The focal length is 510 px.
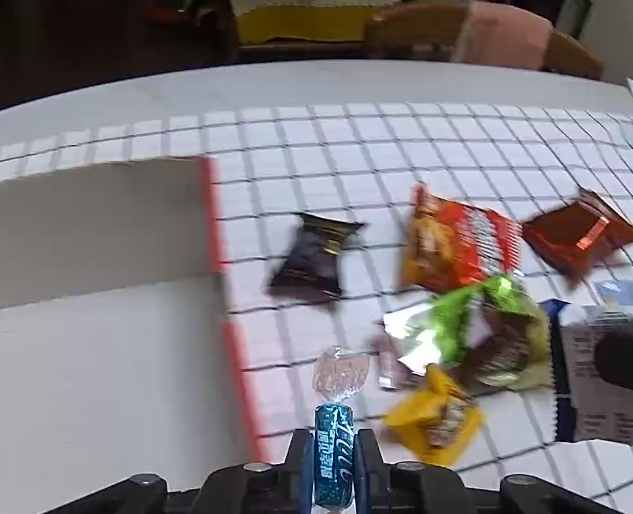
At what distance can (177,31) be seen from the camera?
89.80 inches

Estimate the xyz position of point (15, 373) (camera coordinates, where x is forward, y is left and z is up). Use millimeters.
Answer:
(300, 206, -73)

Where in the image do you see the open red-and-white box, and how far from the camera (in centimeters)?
(50,384), 29.9 centimeters

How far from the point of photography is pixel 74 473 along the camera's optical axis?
0.259m

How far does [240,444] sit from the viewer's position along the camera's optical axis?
28.4 centimetres

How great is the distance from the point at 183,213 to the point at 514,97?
48.7 cm

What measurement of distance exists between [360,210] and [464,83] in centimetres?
30.4

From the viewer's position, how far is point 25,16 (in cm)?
254.8

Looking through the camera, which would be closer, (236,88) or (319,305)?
(319,305)

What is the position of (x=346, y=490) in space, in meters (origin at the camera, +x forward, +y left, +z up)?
(0.127, -0.008, -0.062)

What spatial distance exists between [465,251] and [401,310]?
0.255ft

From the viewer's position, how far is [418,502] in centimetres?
8.9

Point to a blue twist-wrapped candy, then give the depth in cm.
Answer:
(334, 460), 13.1 cm

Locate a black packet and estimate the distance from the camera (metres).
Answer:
(314, 258), 0.360 metres

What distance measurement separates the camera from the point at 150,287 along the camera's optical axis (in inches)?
14.06

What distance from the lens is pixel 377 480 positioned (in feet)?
0.330

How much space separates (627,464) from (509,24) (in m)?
0.737

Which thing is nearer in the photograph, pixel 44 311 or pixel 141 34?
pixel 44 311

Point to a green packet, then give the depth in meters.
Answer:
(475, 329), 0.309 meters

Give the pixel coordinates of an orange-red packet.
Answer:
(457, 244)

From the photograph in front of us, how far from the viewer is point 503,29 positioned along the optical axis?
30.59 inches

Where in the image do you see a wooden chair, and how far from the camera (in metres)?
(417, 30), 0.770 metres

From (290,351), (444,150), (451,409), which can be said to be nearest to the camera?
(451,409)
